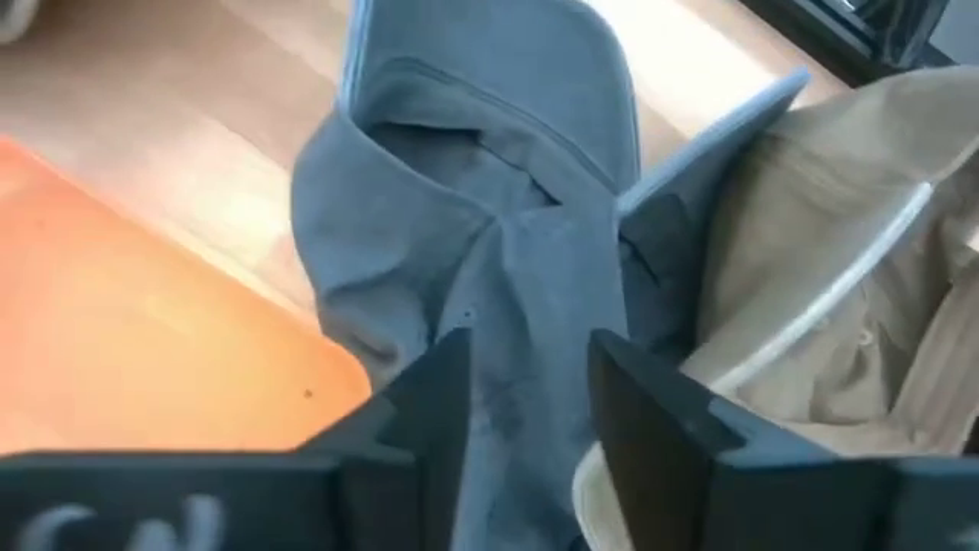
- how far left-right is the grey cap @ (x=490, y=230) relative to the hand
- 0.009m to the left
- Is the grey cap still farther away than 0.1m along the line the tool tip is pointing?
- No
